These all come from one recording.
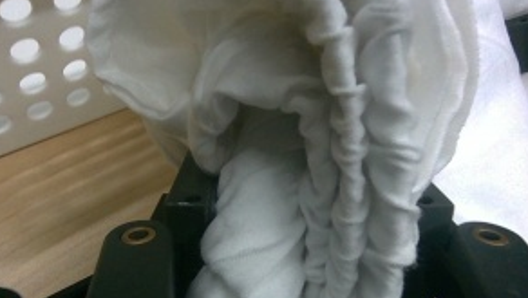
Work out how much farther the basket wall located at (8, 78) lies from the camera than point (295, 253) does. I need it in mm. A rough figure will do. 50 millimetres
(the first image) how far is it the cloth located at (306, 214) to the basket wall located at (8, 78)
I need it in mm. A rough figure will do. 108 millimetres
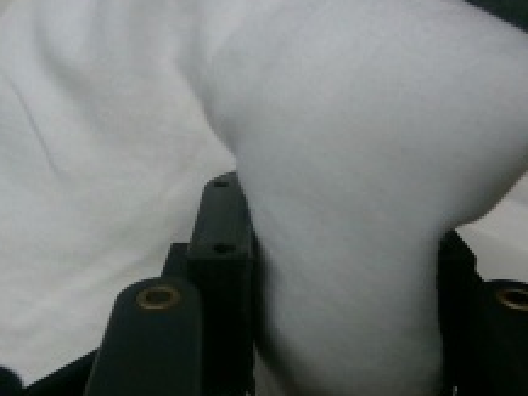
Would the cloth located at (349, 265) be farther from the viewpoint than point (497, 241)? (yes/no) no
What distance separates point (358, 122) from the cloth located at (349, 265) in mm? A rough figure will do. 21 millimetres
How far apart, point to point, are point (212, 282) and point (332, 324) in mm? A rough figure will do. 19 millimetres
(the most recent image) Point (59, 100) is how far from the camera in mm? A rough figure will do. 129 millimetres
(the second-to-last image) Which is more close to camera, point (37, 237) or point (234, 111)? point (234, 111)
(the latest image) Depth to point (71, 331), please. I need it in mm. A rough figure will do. 135 millimetres
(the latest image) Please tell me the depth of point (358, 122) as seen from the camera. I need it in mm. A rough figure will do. 74 millimetres
